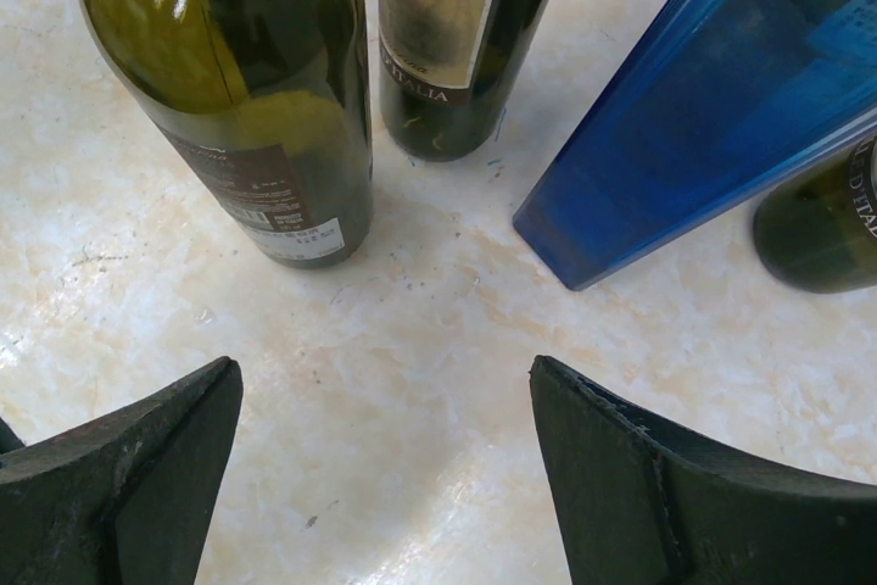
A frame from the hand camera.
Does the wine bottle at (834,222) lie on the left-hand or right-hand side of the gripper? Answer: right
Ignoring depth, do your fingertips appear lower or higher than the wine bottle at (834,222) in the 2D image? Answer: Lower.
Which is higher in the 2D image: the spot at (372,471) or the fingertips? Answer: The fingertips.
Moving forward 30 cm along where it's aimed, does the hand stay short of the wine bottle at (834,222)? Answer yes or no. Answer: No.
